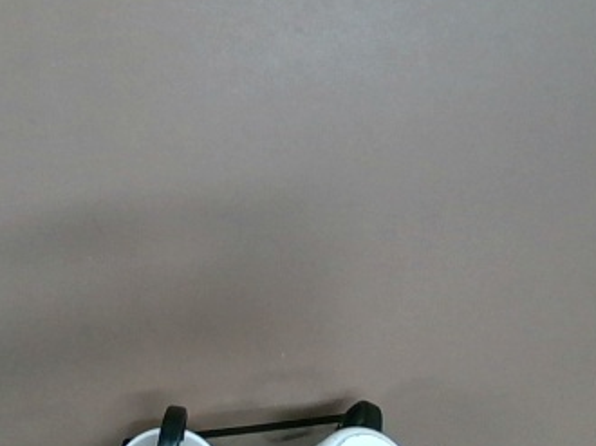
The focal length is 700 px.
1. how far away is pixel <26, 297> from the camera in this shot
0.606 metres
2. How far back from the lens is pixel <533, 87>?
0.606 metres
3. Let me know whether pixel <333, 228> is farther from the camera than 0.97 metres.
no
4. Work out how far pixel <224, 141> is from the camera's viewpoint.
0.594 metres
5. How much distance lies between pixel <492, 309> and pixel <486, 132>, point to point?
0.159 metres
